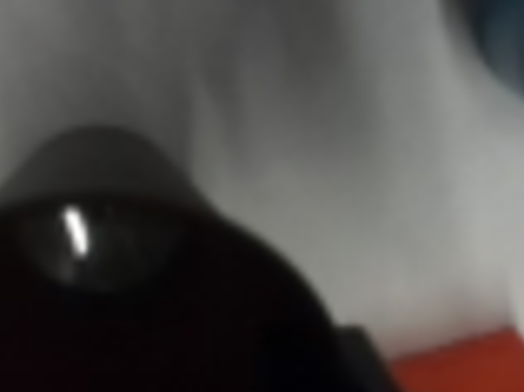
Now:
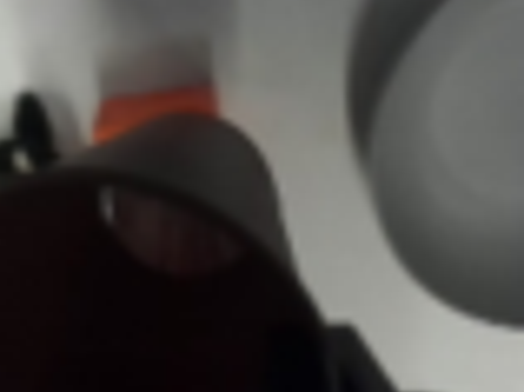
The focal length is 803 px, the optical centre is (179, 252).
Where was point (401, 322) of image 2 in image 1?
out of view
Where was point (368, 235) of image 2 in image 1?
out of view
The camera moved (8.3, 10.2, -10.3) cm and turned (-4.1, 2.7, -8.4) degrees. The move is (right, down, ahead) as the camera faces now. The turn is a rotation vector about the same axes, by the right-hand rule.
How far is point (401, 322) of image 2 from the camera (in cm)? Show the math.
Match in image 1: out of view, so can't triangulate
Depth by eye ≈ 42.6 cm
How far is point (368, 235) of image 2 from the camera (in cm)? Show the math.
Match in image 1: out of view, so can't triangulate
Depth by eye ≈ 40.8 cm
